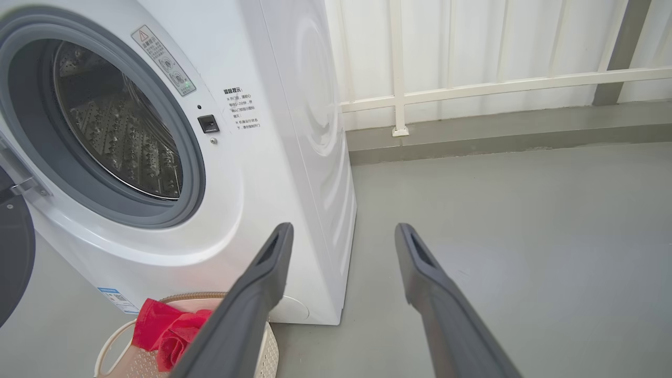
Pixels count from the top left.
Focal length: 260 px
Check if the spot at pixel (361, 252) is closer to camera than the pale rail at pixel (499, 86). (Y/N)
Y.
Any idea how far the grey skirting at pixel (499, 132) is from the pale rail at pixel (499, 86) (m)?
approx 0.209 metres
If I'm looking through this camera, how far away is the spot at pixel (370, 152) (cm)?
Somewhere near 120.2 centimetres.
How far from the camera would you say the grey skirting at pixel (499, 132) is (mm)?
It's roughly 1094 millimetres from the lens.
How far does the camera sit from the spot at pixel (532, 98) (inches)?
I'd estimate 47.7 inches.
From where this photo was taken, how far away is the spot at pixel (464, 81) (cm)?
Its depth is about 115.8 centimetres.
